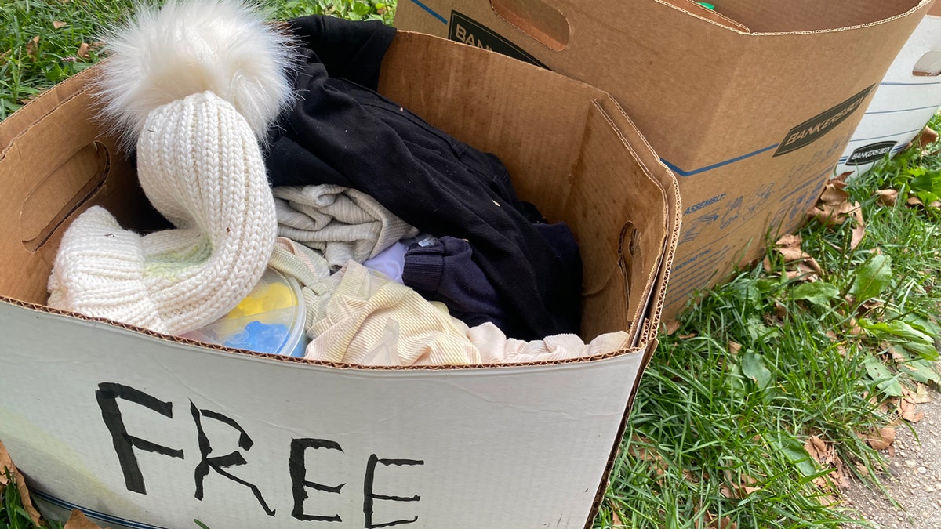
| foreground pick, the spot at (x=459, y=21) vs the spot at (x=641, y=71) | The spot at (x=641, y=71) |
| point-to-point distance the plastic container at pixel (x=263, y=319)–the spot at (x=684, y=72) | 327 millimeters |
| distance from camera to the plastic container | 547 millimeters |
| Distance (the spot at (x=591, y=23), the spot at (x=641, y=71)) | 54 millimeters |
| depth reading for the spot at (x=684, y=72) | 558 millimeters |
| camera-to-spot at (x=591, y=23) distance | 602 millimeters |
